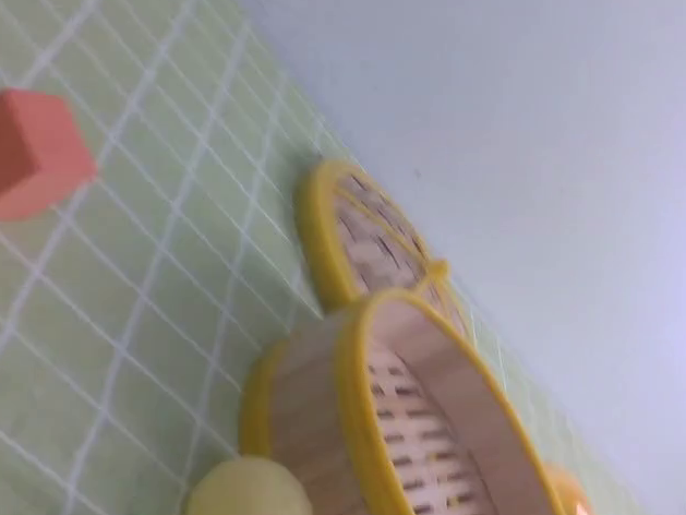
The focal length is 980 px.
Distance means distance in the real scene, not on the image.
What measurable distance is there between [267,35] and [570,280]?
1.128 ft

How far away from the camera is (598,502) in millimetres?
925

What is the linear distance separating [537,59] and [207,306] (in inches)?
15.25

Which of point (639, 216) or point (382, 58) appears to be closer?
point (382, 58)

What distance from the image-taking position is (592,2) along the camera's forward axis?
72.8cm

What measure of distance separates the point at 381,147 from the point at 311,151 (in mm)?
86

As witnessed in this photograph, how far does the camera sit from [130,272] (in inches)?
17.61

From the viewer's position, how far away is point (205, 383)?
455 mm

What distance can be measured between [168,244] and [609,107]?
42.9 centimetres

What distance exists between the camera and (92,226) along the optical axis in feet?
1.44

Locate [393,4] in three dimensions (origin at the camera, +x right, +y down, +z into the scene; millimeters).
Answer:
(38, -192, 745)

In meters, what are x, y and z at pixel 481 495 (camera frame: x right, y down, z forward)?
(0.084, 0.144, 0.593)

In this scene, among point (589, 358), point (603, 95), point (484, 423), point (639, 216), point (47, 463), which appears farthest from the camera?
point (589, 358)

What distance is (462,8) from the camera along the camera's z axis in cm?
74.0

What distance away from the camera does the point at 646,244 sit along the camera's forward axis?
84.6 centimetres

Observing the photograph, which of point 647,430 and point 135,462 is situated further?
point 647,430

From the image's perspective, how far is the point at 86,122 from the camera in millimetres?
479

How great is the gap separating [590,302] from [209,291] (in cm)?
48.5

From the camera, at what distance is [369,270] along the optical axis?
0.65 metres

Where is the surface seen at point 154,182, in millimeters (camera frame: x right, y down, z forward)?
(-94, -38, 506)

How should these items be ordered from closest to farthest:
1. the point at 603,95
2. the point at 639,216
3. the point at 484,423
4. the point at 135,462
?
the point at 135,462, the point at 484,423, the point at 603,95, the point at 639,216

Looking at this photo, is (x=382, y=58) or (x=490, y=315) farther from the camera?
(x=490, y=315)

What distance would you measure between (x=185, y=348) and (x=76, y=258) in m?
0.07
